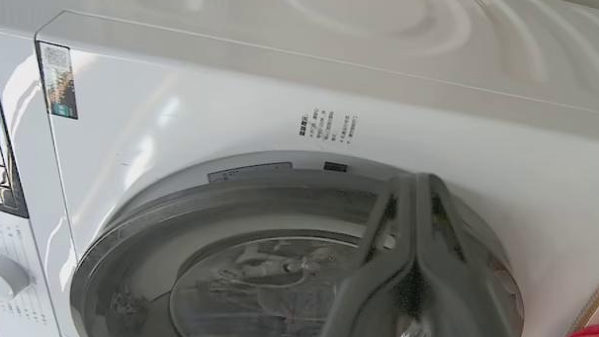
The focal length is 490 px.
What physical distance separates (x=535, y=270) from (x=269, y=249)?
0.28 metres

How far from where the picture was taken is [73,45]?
0.40 meters

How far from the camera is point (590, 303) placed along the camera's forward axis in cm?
50.8

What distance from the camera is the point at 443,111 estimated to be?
39.3 cm

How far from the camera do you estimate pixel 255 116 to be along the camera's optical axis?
0.41 metres

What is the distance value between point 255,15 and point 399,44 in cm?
14.4

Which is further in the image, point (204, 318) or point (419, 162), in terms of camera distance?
point (204, 318)

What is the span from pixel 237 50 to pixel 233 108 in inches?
2.00

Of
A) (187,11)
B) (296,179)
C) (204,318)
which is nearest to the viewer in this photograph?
(296,179)

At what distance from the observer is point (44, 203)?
20.33 inches

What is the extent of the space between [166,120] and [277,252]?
0.18 meters

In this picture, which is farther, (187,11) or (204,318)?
(204,318)

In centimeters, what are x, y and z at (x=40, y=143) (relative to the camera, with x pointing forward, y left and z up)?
(47.0, 22.1, 2.4)

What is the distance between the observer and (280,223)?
45.0 cm

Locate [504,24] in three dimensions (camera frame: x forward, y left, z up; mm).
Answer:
(561, -254, 179)

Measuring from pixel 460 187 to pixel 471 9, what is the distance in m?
0.28

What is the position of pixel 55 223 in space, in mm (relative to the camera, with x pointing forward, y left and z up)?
(532, 231, -51)

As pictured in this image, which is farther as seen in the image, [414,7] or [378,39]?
[414,7]

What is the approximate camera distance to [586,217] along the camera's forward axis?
443 mm

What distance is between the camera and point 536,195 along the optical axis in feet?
1.42

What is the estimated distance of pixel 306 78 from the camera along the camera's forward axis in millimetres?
404

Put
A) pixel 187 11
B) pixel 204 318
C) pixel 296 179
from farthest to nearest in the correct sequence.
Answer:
pixel 204 318 → pixel 187 11 → pixel 296 179

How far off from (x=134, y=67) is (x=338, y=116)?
16.3 centimetres
